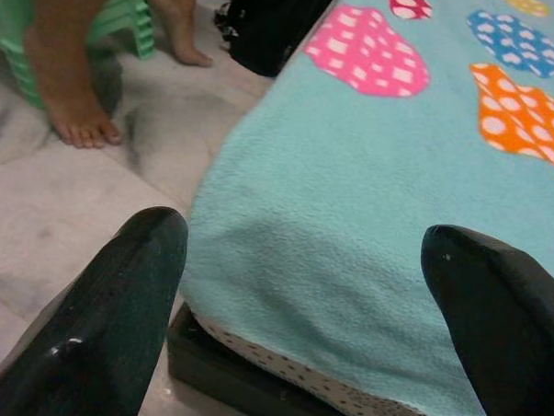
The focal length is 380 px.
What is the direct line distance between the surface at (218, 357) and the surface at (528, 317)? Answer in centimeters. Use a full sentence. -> From the surface at (218, 357) to the surface at (528, 317) it is 34.7 cm.
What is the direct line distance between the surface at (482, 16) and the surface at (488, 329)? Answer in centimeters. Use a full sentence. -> From the surface at (482, 16) to the surface at (488, 329) it is 51.8 cm.
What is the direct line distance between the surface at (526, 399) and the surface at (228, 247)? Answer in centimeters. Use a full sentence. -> From the surface at (526, 399) to the surface at (228, 247) it is 16.5 cm.
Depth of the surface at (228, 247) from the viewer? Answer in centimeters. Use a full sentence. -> From the viewpoint of this photo, the surface at (228, 247) is 21.2 cm away.
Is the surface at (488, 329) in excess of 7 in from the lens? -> no
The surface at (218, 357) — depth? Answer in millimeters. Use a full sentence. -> The surface at (218, 357) has a depth from the camera of 368 mm.
